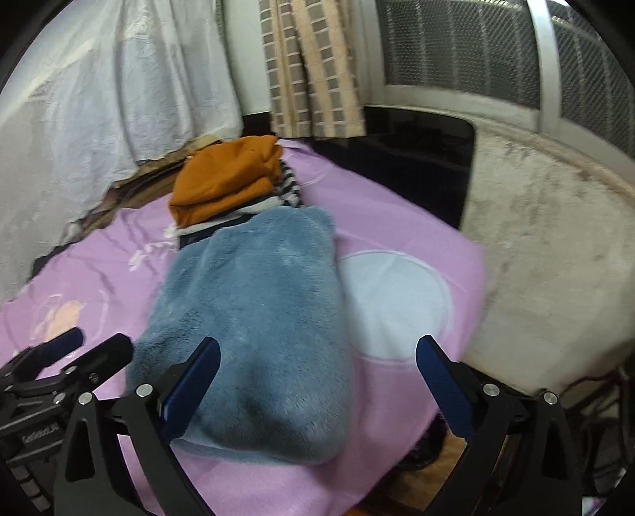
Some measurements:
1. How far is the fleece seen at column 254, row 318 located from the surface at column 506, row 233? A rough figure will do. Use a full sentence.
Between the fleece seen at column 254, row 318 and the surface at column 506, row 233, the distance is 64 centimetres.
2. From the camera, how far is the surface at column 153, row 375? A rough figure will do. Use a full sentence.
Along the camera's viewing axis, the surface at column 153, row 375 is 12 centimetres out.
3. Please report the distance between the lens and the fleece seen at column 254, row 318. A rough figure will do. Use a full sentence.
The fleece seen at column 254, row 318 appears at a camera distance of 17 centimetres.
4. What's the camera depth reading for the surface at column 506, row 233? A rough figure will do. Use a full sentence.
The surface at column 506, row 233 appears at a camera distance of 49 centimetres.
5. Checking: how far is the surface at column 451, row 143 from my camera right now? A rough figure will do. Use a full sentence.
From where the picture was taken, the surface at column 451, row 143 is about 48 centimetres away.
